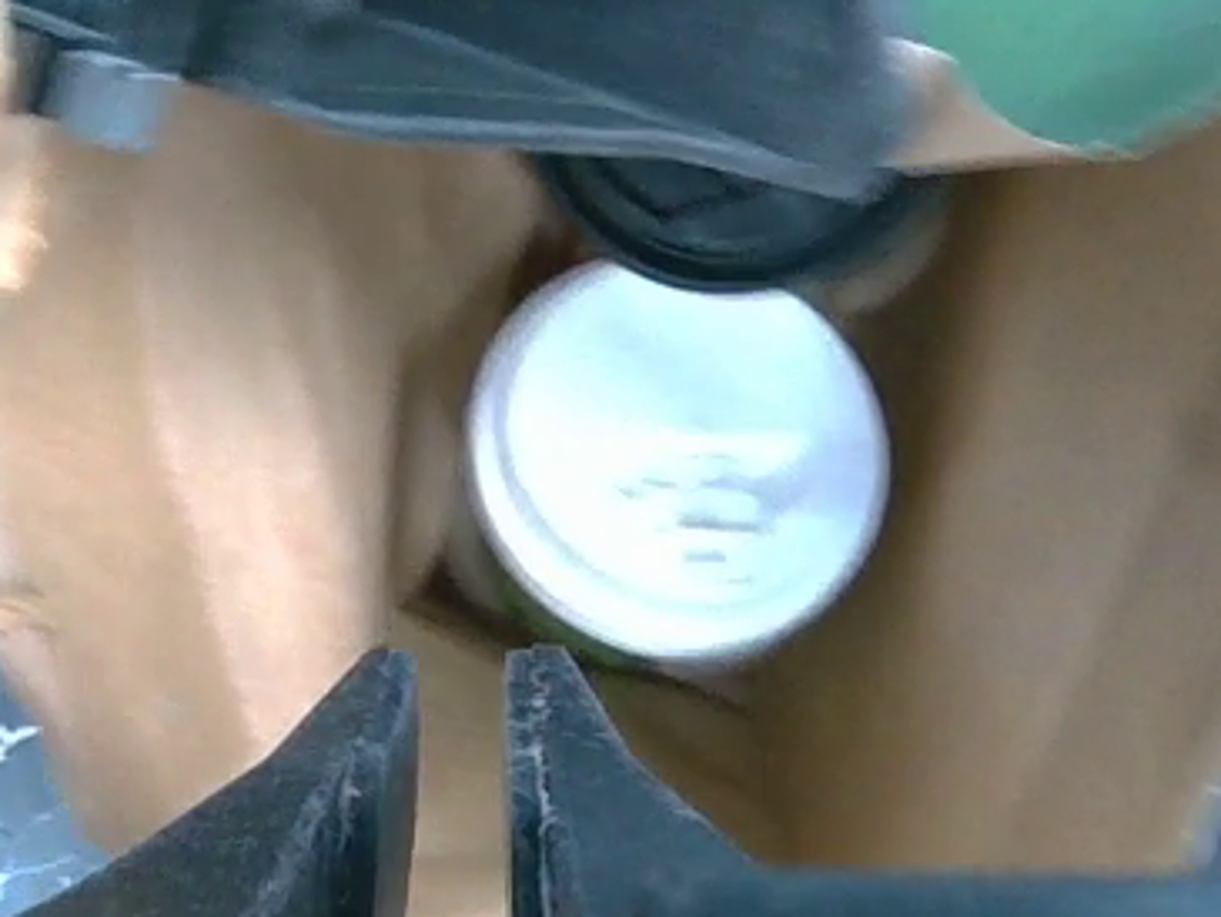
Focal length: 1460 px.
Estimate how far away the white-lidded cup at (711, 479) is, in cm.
30.9
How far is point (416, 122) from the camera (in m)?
0.145
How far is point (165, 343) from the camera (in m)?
0.226
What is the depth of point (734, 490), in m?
0.305
